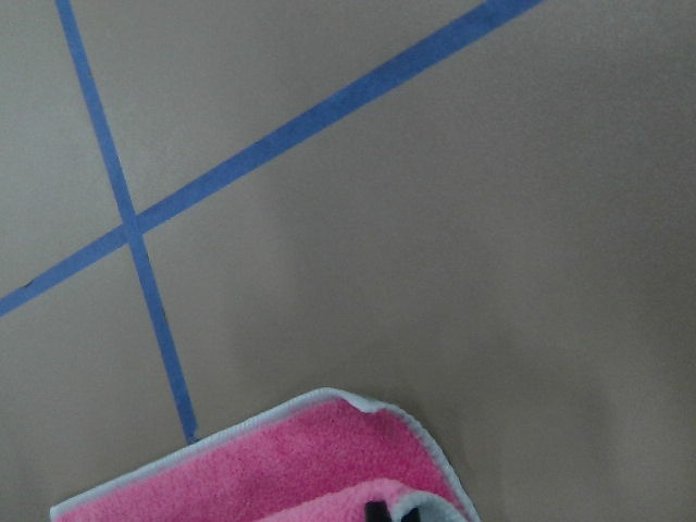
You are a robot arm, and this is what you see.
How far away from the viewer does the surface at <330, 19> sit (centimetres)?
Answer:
Around 19.4 centimetres
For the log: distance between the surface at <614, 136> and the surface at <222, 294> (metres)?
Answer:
Around 0.163 metres
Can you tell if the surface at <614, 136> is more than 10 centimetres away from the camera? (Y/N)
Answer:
Y
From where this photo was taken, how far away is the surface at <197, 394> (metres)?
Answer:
Around 0.233 metres
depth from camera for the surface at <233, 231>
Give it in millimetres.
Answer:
Around 219 millimetres
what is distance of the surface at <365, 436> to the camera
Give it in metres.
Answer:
Around 0.191 metres
